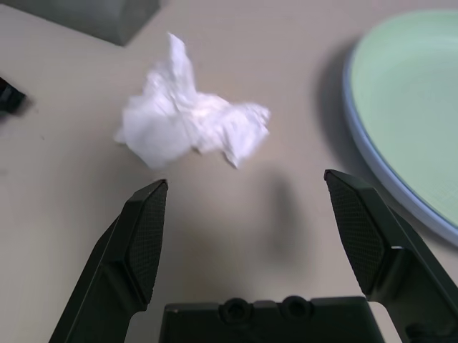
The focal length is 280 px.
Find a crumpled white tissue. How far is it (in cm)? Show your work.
Position in the image: (189, 125)
Opposite edges: (144, 87), (241, 162)
Apparent size = sqrt((241 - 144)^2 + (162 - 87)^2) = 123 px
True size ≈ 7.0 cm
Distance = focal length * true size / apparent size = 280 * 7.0 / 123 = 15.9 cm
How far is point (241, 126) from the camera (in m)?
0.169
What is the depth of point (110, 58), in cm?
19.9
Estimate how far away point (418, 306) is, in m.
0.071
